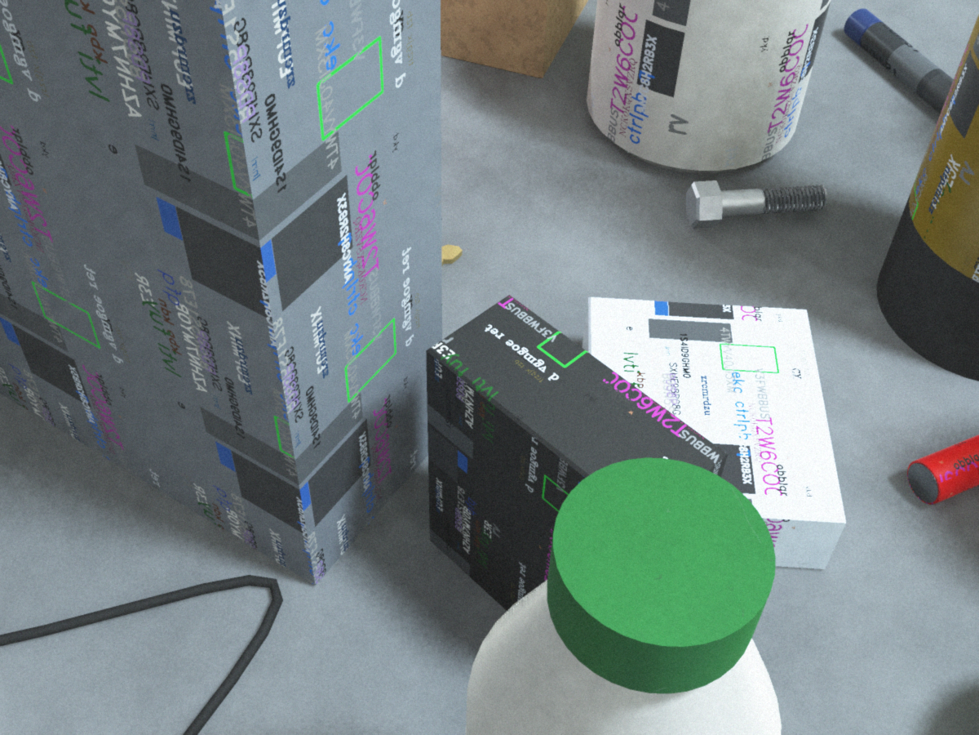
Estimate the distance between the camera and pixel (6, 379).
361 mm.

Which is nearest the camera out of the bolt located at (748, 202) and pixel (43, 456)?
Pixel (43, 456).

How much is the distance from the bolt located at (748, 202) to pixel (799, 443)?
129 mm.

Would you say pixel (666, 469) or pixel (542, 39) is farther from the camera?
Pixel (542, 39).

Checking: how far is pixel (94, 478) from my camera right now?
352 mm.

How far does pixel (646, 713) sit from pixel (94, 478)?
241 mm.

Looking at this photo, is pixel (646, 713) or pixel (799, 443) farther from where the picture was taken?
Pixel (799, 443).

Pixel (6, 379) to pixel (666, 469), how far?
267 mm.

